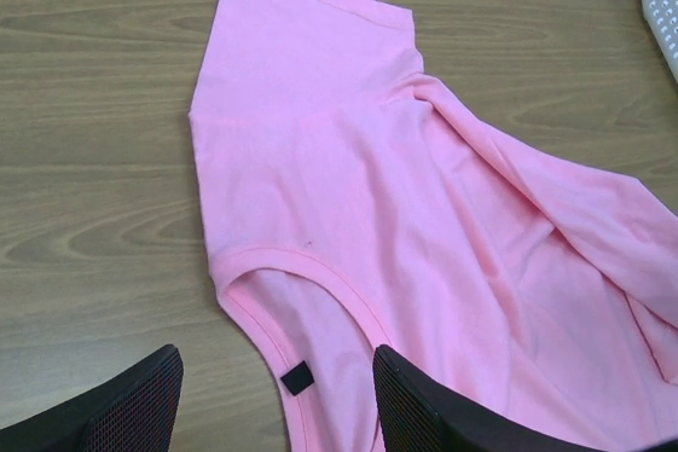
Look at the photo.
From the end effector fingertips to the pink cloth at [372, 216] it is 9.5in.
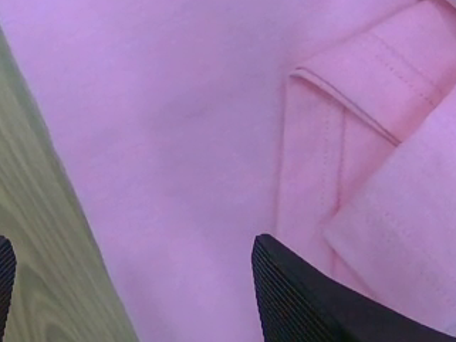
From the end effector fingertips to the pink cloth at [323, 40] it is 4.8in.
